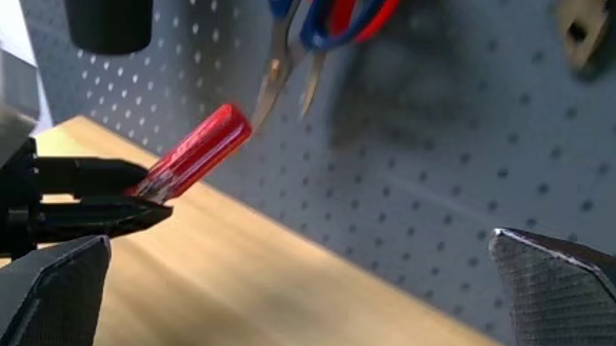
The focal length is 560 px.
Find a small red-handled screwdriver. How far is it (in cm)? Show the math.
Position in the image: (223, 132)
Edge pixels: (147, 198), (243, 115)
Apparent size = sqrt((243 - 147)**2 + (198 - 115)**2) = 127 px
Physical size ~ 7.7 cm
Distance from the camera = focal length * physical size / apparent size = 560 * 7.7 / 127 = 34.0 cm
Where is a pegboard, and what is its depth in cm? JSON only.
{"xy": [452, 126], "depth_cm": 36.0}
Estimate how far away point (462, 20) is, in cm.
31.5
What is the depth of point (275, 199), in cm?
53.3
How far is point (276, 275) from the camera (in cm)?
45.9
